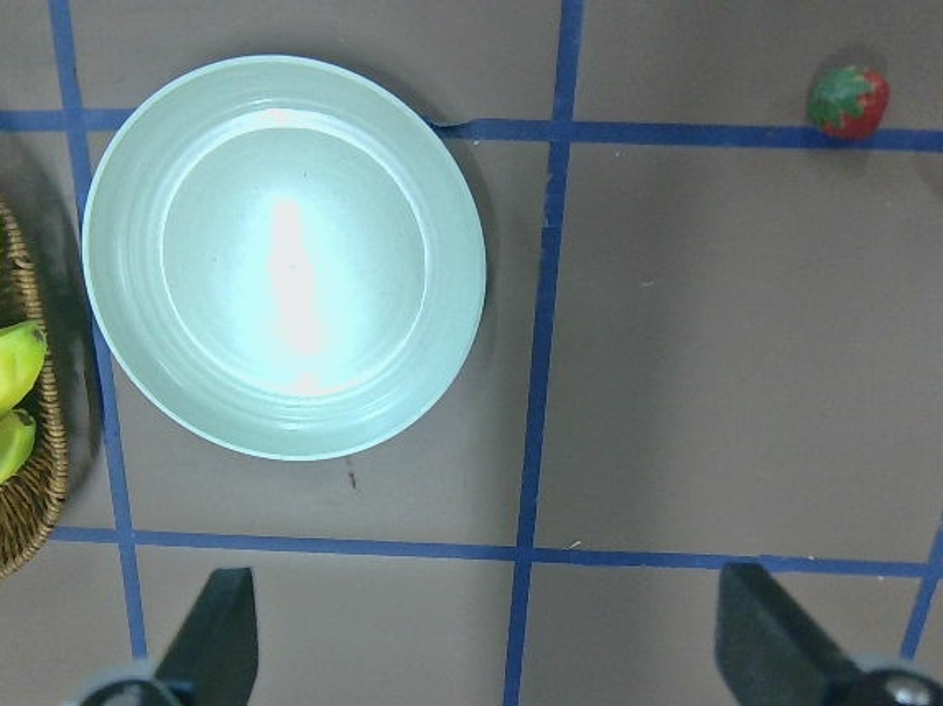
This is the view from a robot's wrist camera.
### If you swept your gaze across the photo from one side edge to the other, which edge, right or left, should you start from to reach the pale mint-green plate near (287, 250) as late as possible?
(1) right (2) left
1

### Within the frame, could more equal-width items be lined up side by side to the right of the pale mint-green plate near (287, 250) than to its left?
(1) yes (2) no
1

